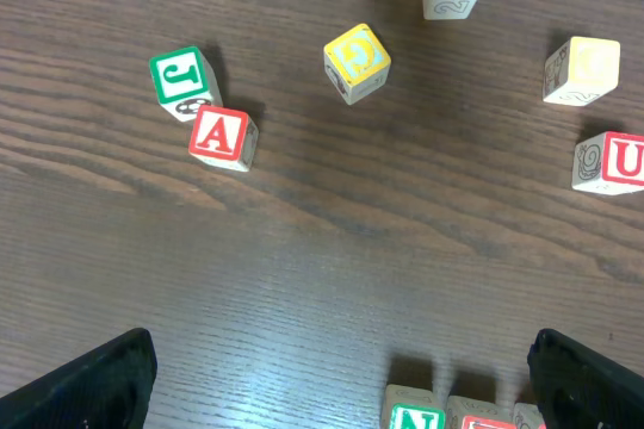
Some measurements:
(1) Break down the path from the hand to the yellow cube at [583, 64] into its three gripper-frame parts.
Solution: Right: 14.5 cm, up: 5.2 cm, forward: 17.2 cm
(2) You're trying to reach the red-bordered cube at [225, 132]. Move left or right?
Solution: Left
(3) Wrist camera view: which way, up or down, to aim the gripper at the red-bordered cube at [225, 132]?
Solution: Up
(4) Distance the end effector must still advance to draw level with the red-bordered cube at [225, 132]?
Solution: 15.0 cm
